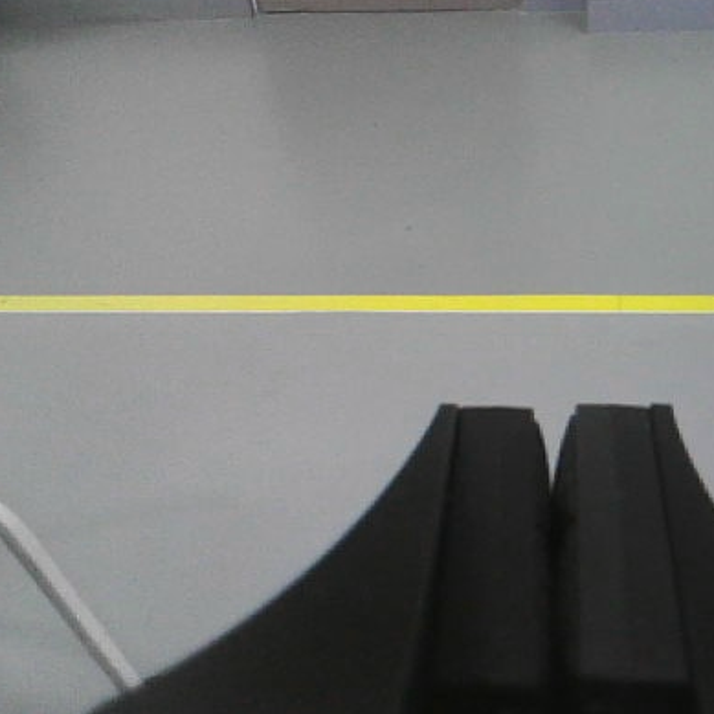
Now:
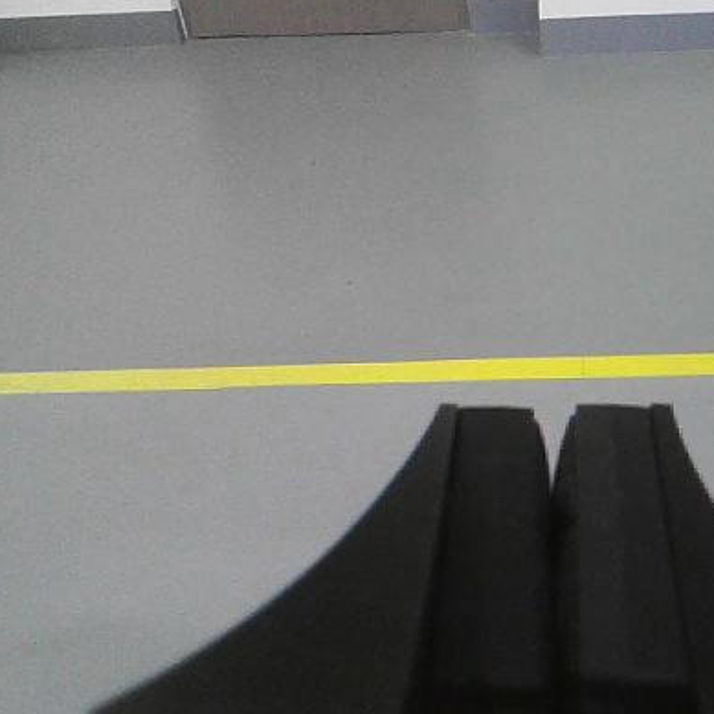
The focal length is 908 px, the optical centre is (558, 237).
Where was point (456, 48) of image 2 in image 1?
[507, 25]
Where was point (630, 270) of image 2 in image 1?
[666, 223]
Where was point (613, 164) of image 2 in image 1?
[654, 130]
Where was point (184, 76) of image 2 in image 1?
[254, 47]
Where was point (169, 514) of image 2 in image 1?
[249, 412]
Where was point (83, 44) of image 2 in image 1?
[160, 17]
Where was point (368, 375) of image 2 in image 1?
[423, 305]
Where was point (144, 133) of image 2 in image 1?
[218, 96]
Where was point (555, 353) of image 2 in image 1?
[593, 291]
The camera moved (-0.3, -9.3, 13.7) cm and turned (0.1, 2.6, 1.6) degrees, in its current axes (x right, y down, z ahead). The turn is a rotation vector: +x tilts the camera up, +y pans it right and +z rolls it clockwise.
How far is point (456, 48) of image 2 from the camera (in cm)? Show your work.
In image 1: (507, 25)
Lens distortion: small
Corrected for the turn = (507, 25) rotated by (-0.1, -2.6, -1.6) degrees = (460, 28)
Parallax in y = 28 - 48 = -20 px
Pixels from centre = 28 - 237 = -209 px
Depth = (focal length * move down - pixels from centre * move ahead) / parallax = (908 * (-9.3) - (-209) * 13.7) / (-20) = (-8444.4 - (-2863.3)) / (-20) = -5581.1 / (-20) = 279.1 cm
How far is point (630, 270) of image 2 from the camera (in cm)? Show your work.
In image 1: (666, 223)
Lens distortion: small
Corrected for the turn = (666, 223) rotated by (-0.1, -2.6, -1.6) degrees = (624, 222)
Parallax in y = 222 - 270 = -48 px
Pixels from centre = 222 - 237 = -15 px
Depth = (focal length * move down - pixels from centre * move ahead) / parallax = (908 * (-9.3) - (-15) * 13.7) / (-48) = (-8444.4 - (-205.5)) / (-48) = -8238.9 / (-48) = 171.6 cm
